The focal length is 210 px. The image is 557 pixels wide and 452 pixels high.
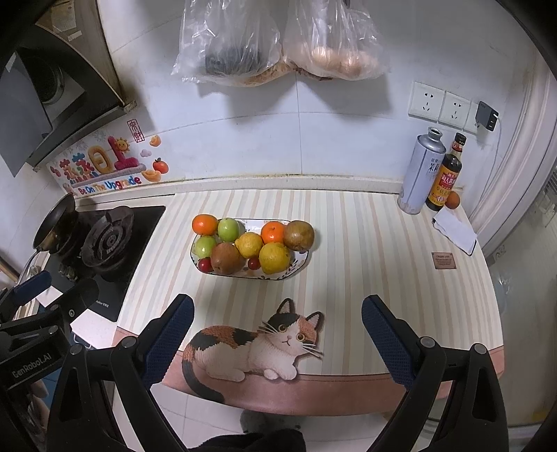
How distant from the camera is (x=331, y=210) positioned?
1.814ft

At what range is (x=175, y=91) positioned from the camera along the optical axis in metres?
0.393

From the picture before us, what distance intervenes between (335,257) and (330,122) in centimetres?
31.5

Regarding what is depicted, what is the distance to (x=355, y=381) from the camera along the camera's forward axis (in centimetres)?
30.7

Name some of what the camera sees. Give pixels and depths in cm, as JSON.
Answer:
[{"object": "grey can", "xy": [421, 174], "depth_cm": 41.4}, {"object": "sauce bottle", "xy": [447, 174], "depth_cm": 41.1}, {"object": "small orange", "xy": [453, 200], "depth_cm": 47.6}, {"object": "patterned oval dish", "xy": [296, 268], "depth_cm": 43.3}]

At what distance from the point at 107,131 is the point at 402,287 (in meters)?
0.940

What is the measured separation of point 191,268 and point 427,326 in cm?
55.3

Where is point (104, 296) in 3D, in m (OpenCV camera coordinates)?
(-0.495, 0.172, 0.454)

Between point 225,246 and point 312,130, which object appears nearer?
point 225,246

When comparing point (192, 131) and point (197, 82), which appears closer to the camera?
point (197, 82)

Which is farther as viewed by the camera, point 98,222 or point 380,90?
point 98,222

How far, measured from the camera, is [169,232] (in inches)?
22.46

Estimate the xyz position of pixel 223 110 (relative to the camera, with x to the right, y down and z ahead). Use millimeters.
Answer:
(-129, -303, 442)

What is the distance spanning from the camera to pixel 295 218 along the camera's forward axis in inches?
21.67

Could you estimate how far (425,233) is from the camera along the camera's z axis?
475 millimetres

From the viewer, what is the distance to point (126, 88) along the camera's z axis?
14.19 inches

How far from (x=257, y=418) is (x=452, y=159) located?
1330 millimetres

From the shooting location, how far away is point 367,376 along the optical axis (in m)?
0.309
